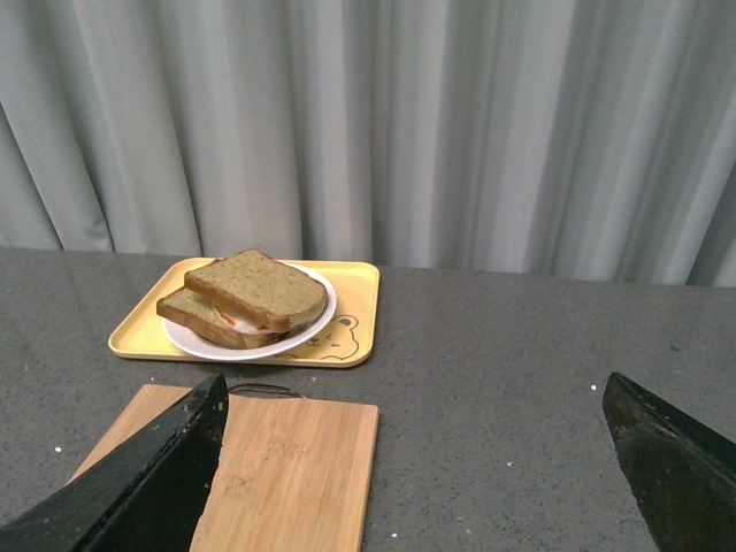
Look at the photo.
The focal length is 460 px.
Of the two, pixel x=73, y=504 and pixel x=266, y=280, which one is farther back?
pixel x=266, y=280
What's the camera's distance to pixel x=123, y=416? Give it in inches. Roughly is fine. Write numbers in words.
seventeen inches
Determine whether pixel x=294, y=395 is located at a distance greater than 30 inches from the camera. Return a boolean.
false
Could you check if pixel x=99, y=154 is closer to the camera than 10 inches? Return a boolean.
false
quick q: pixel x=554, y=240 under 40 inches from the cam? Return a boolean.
true
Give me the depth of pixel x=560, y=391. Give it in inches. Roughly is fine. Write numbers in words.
nineteen inches
